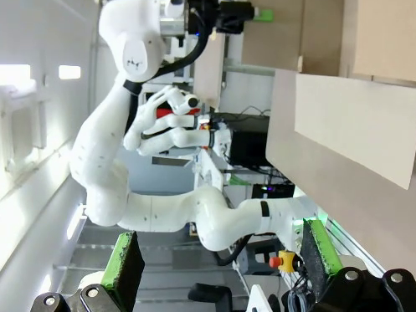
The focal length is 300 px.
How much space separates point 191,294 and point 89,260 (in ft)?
6.57

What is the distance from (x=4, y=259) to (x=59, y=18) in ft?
9.33

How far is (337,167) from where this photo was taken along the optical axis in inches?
24.58

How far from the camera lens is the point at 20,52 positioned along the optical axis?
2392mm

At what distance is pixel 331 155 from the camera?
2.110 ft

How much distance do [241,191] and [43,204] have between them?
7.537ft

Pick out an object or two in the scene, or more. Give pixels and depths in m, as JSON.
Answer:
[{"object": "box", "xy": [375, 23], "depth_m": 0.335}]

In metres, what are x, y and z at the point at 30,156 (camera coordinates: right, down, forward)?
(-1.841, 0.001, 2.810)

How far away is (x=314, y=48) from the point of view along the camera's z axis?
1.930 ft

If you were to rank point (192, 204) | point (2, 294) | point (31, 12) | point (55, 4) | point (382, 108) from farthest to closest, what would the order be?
point (55, 4)
point (31, 12)
point (2, 294)
point (192, 204)
point (382, 108)

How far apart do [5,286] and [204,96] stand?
240.2cm

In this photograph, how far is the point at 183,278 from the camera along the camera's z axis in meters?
3.50

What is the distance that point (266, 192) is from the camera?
6.864ft

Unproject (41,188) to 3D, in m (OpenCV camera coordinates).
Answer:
(-1.871, 0.359, 3.075)

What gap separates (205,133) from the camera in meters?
1.97

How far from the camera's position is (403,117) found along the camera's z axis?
31.2cm

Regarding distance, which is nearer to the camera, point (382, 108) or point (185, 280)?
point (382, 108)

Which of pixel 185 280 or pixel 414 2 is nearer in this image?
pixel 414 2
